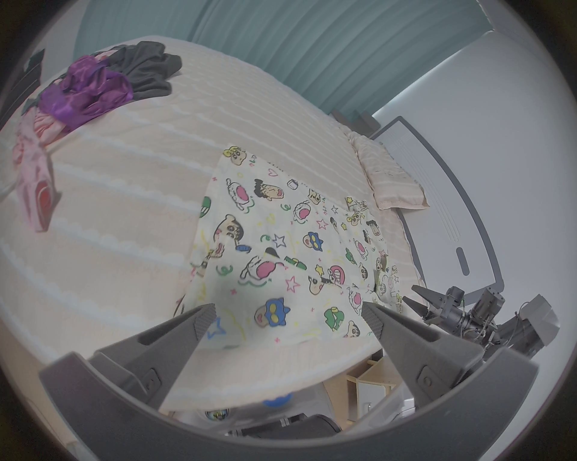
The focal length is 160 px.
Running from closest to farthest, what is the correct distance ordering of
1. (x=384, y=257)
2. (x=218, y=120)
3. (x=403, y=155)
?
(x=218, y=120)
(x=384, y=257)
(x=403, y=155)

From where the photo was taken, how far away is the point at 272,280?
0.678ft

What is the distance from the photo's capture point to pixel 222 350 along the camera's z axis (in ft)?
0.470

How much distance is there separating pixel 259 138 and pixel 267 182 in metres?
0.156

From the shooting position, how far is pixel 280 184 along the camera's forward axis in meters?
0.313

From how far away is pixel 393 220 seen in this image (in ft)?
2.570

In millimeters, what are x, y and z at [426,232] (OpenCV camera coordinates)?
(842, 9, 752)

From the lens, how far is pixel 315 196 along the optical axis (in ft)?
1.216

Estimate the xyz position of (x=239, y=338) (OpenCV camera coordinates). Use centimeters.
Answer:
(-5.3, 11.7, 14.3)

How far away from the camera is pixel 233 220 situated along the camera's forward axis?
0.732ft

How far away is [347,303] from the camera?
27.7 cm

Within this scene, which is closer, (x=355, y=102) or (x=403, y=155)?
(x=403, y=155)

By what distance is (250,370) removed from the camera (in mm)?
149

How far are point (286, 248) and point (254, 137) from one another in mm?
289

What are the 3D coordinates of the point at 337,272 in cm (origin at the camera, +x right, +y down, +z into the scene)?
(10.3, 8.6, 30.8)

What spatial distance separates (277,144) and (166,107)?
0.291 metres

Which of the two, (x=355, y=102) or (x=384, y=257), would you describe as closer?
(x=384, y=257)

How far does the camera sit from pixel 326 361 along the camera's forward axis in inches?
8.31

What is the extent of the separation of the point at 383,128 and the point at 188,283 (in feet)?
5.618

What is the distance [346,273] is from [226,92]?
628 mm

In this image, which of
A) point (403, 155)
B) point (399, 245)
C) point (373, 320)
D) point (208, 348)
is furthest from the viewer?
point (403, 155)

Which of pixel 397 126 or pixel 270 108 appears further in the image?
pixel 397 126

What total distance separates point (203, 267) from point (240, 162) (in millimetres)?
207
